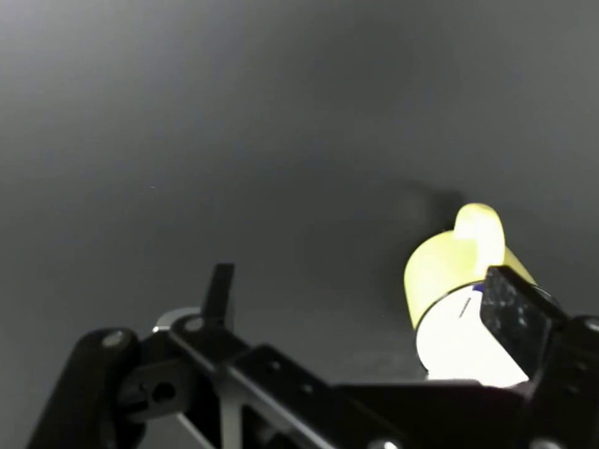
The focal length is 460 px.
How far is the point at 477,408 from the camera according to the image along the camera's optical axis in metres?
0.091

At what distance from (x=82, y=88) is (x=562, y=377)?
1.196 feet

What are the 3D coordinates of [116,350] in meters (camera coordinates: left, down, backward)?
(0.041, 0.028, -0.100)

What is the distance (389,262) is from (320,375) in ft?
0.476

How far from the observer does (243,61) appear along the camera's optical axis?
33.4 cm

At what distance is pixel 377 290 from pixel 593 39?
242 millimetres

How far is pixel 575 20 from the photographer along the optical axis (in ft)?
1.023

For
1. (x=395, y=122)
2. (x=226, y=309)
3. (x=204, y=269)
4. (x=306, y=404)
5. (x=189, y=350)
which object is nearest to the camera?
(x=306, y=404)

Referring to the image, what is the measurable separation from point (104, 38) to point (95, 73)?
2.7 centimetres

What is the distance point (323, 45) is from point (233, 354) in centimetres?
27.8

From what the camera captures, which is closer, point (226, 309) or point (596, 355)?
point (596, 355)

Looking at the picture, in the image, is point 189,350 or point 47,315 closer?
point 189,350

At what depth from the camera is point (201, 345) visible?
0.105 metres

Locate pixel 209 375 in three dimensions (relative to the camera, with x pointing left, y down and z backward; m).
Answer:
(0.019, 0.032, -0.097)

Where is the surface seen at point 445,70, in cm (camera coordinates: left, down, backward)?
(-10.2, -10.9, -32.9)

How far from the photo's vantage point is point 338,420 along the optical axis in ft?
0.247

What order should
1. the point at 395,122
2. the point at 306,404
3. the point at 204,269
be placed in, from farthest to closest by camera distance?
the point at 204,269 → the point at 395,122 → the point at 306,404

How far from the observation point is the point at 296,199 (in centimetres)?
38.0

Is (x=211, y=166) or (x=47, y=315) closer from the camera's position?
(x=211, y=166)

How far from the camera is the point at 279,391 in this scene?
0.084 m

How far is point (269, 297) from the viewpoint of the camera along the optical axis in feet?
1.391

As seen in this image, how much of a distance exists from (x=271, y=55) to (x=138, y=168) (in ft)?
0.471

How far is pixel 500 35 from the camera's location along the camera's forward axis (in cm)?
31.8
